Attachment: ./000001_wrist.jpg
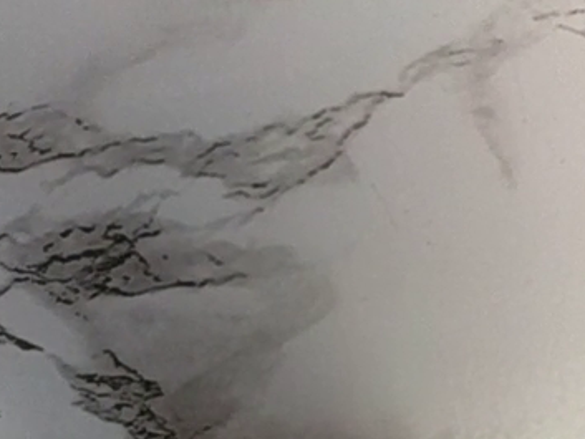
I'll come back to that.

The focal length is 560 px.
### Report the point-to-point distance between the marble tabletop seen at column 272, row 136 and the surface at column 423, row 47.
roughly 3.0cm

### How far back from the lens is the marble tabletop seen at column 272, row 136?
About 9.5cm.

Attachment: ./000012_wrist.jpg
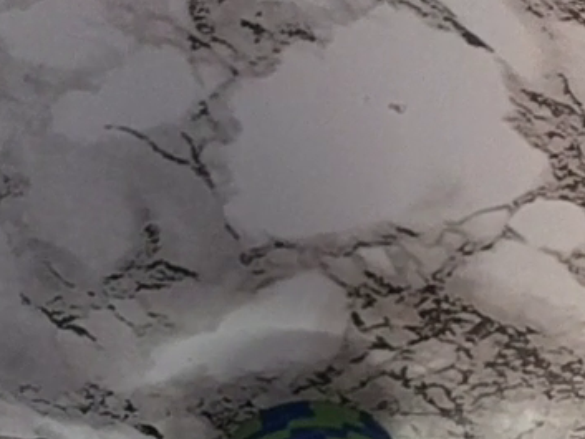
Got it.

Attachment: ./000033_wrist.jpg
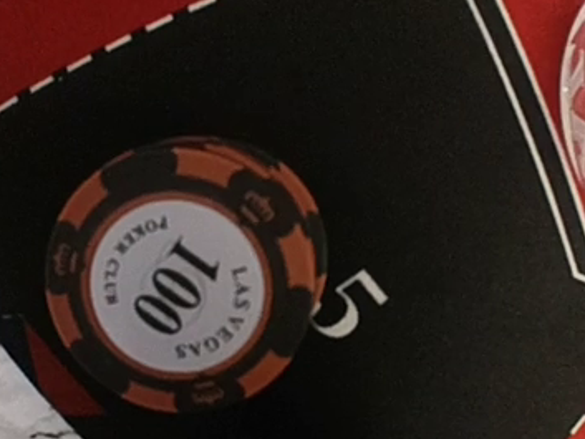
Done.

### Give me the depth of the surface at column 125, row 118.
9.0cm, roughly.

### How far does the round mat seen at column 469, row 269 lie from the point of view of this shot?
Maybe 9.6cm.

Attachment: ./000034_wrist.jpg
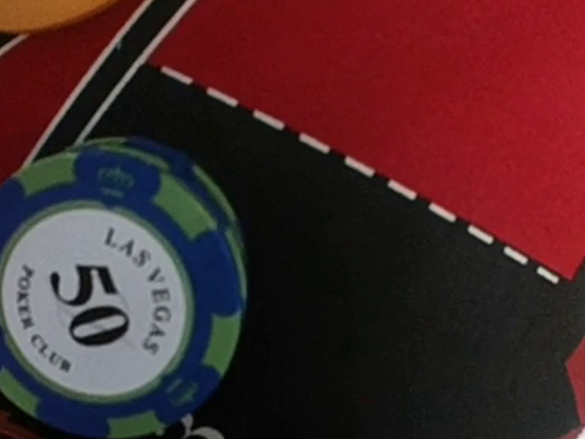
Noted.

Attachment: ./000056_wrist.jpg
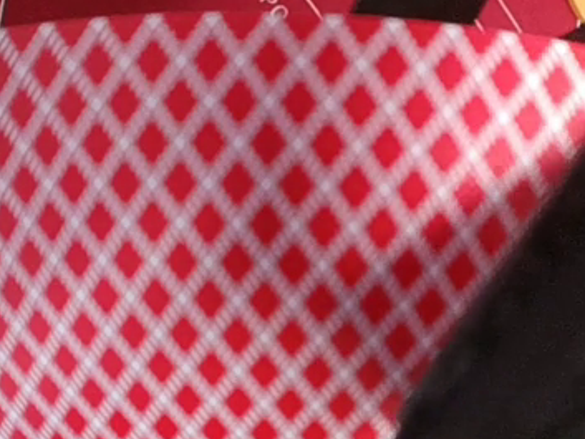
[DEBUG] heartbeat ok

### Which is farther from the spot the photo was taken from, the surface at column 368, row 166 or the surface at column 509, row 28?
The surface at column 509, row 28 sits farther back.

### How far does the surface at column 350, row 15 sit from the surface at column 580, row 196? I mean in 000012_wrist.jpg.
Straight line: 5.4cm.

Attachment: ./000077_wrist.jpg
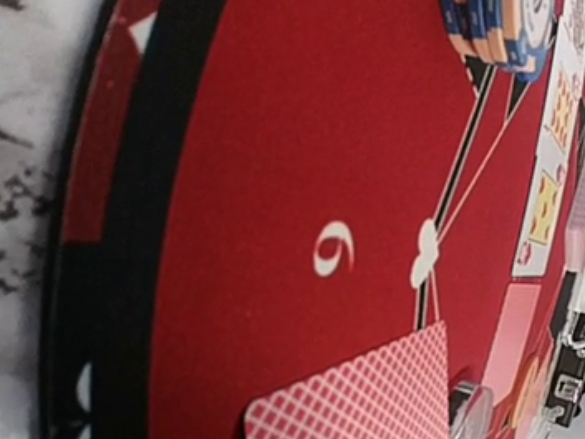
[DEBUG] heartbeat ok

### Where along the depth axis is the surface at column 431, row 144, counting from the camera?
It's about 12.1cm away.

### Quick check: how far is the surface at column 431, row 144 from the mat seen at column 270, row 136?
The distance is about 5.6cm.

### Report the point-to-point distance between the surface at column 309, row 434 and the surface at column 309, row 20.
About 6.9cm, straight-line.

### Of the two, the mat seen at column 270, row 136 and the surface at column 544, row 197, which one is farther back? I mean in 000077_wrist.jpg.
The surface at column 544, row 197 lies farther out.

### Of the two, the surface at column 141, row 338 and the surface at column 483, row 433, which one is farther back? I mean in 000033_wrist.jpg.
It would be the surface at column 483, row 433.

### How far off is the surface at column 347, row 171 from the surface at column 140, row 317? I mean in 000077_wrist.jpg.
4.5cm or so.

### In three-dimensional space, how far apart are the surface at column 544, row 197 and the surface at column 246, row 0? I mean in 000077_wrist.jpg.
Close to 21.2cm.

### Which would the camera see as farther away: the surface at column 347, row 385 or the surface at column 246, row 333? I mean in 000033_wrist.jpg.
That's the surface at column 347, row 385.

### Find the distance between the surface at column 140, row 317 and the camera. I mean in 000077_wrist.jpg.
Its depth is about 6.2cm.

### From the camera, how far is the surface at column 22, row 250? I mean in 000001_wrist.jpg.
The depth is 9.9cm.

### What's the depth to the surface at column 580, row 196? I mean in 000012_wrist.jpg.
About 9.8cm.

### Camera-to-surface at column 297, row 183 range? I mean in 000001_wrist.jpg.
Around 9.6cm.

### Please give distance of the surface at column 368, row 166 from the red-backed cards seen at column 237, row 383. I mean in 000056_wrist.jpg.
That's roughly 1.8cm.

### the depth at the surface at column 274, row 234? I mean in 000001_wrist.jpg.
Maybe 9.6cm.

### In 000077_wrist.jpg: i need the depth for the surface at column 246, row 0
Somewhere near 6.6cm.

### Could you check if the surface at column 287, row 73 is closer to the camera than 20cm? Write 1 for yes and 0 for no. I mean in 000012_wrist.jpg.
1

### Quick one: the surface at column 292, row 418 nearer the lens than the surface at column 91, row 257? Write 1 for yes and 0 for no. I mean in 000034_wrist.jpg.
0

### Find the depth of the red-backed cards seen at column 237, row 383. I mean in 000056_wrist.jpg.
It's 4.0cm away.

